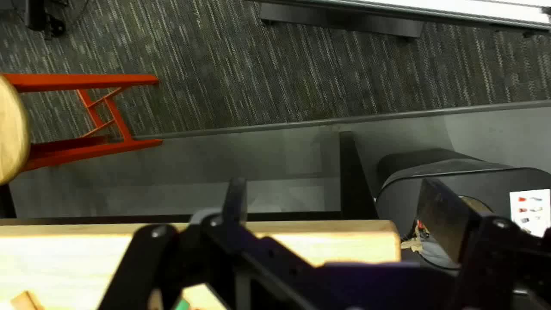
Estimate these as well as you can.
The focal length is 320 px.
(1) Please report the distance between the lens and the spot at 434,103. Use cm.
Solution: 119.7 centimeters.
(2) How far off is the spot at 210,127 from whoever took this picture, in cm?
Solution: 139.5 centimeters.
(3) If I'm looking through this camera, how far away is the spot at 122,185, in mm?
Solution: 1550 millimeters.
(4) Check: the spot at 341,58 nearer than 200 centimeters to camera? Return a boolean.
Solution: True
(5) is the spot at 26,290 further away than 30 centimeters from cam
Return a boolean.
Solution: True
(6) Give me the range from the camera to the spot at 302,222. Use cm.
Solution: 37.9 centimeters.
